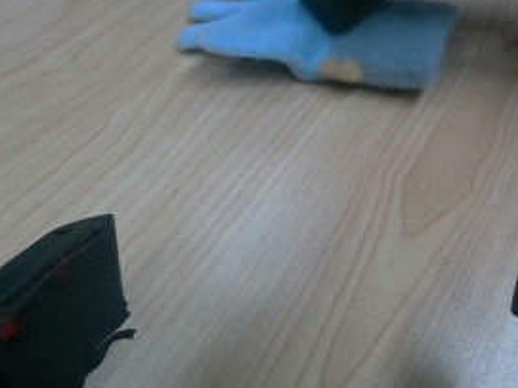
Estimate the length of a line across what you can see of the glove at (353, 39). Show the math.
True span ≈ 11.4 cm
Edge pixels: (191, 26), (442, 47)
Span in the image = sqrt((442 - 191)^2 + (47 - 26)^2) = 252 px
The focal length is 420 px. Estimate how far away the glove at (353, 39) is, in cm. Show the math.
Depth = focal length * true span / span in the image = 420 * 11.4 / 252 = 19.0 cm
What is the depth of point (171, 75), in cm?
19.3
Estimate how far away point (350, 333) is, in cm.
12.0
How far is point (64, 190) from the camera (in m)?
0.154
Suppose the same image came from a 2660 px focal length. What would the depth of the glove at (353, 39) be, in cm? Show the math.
Depth = focal length * true span / span in the image = 2660 * 11.4 / 252 = 120.3 cm
